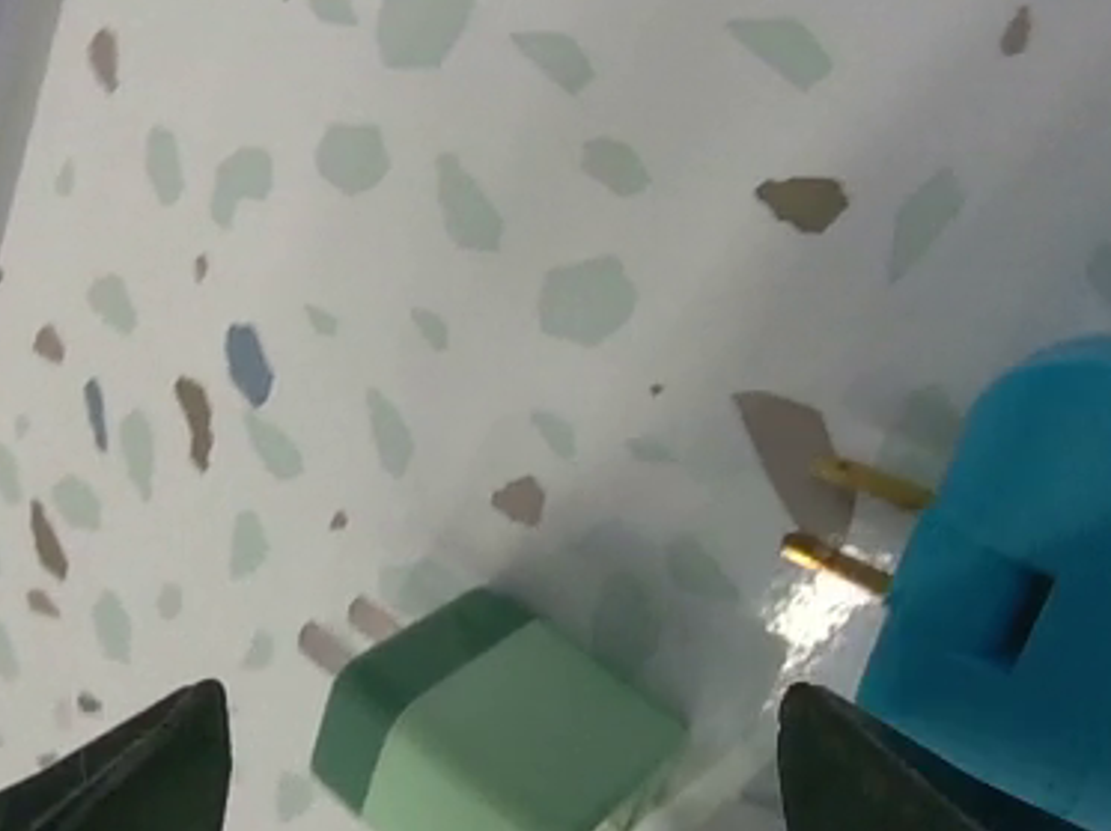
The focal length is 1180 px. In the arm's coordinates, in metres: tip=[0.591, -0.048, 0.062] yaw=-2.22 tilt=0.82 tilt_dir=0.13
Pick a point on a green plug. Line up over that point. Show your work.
Green plug: pixel (478, 737)
Spot straight below the gripper: (683, 611)
Gap right in the picture ≈ -0.015 m
Gap up in the picture ≈ -0.013 m
Picture right, in the arm's axes = (cos(yaw), sin(yaw)) = (cos(-2.22), sin(-2.22)) = (-0.605, -0.797)
Picture up, in the arm's axes = (-sin(yaw), cos(yaw)) = (0.797, -0.605)
Move = gap right × picture right + gap up × picture up = -0.015 × (-0.605, -0.797) + (-0.013) × (0.797, -0.605) = (-0.001, 0.020) m
Target = tip + move = (0.591, -0.048) + (-0.001, 0.020) = (0.590, -0.028) m
Distance to move = √((-0.001)² + 0.020²) = 0.02002 m
Already lined up (within 0.02 m)? 0.02002 ≥ 0.02, so no
